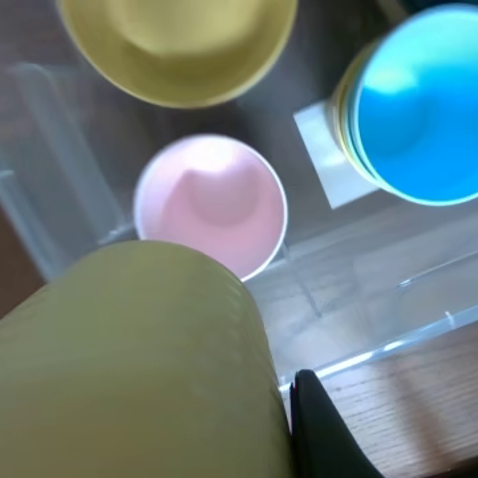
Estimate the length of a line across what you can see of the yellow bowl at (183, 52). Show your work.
Actual size ≈ 10.0 cm
Opposite edges: (82, 53), (279, 53)
Size in pixels = 279 - 82 = 197 px
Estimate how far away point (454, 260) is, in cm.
32.9
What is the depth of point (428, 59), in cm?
22.5
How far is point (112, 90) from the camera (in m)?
0.287
